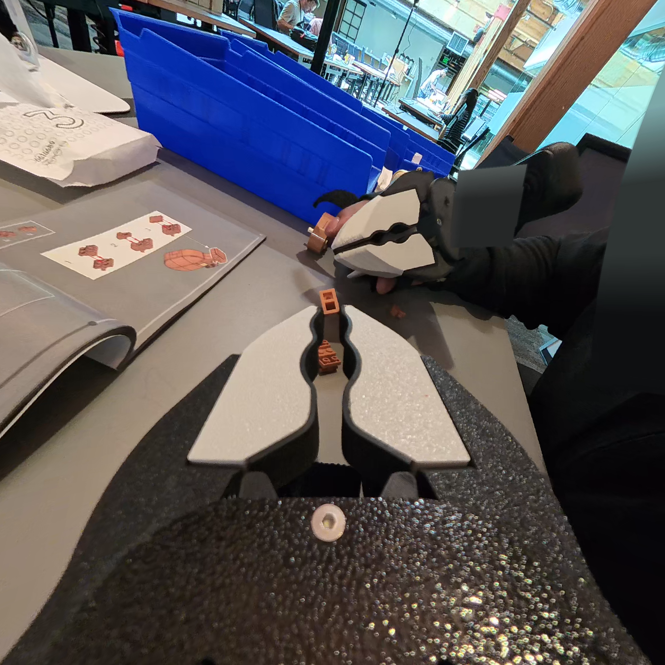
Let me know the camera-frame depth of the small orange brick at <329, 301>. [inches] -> 5.4
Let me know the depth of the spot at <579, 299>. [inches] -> 13.4
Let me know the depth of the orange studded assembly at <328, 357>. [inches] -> 8.4
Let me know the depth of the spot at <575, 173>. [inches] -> 7.2
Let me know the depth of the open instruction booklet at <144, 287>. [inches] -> 7.7
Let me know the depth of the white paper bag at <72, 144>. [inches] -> 9.0
